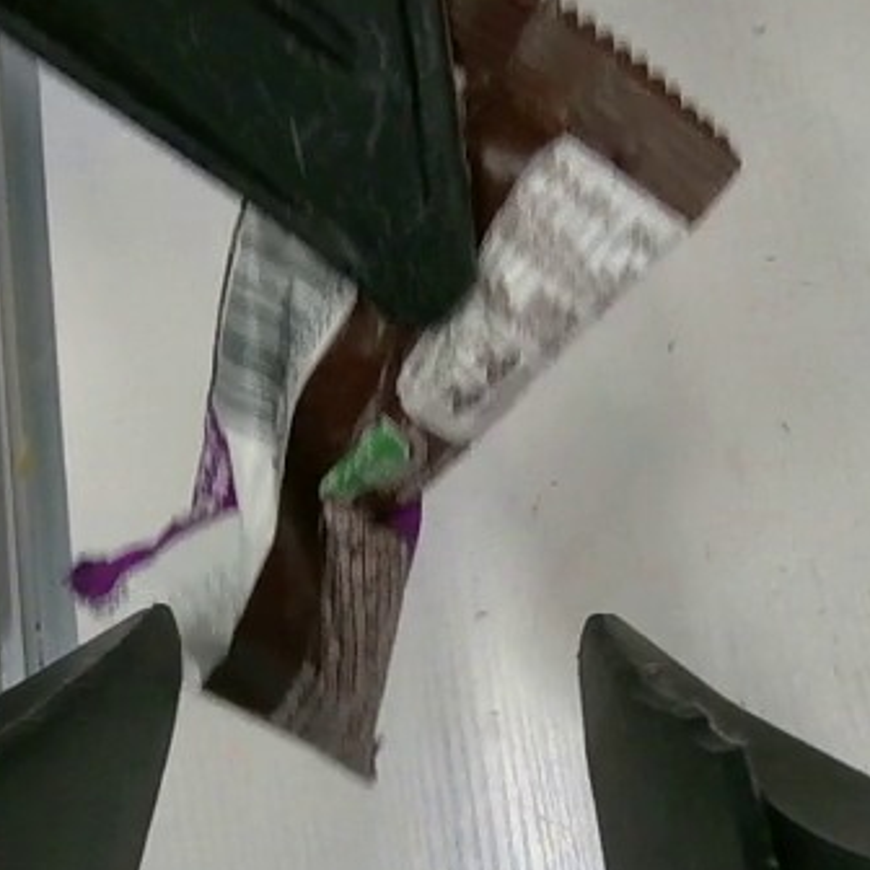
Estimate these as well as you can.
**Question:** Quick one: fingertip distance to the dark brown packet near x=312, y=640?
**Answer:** 0.010 m

